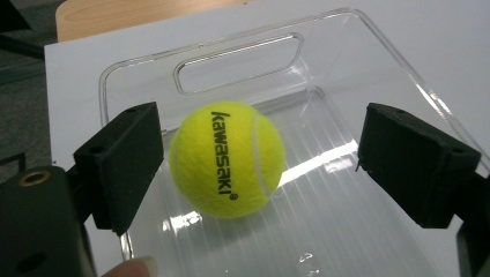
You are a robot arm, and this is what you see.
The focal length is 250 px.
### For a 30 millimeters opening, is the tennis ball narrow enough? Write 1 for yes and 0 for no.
0

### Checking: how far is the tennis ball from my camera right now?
The depth is 119 millimeters.

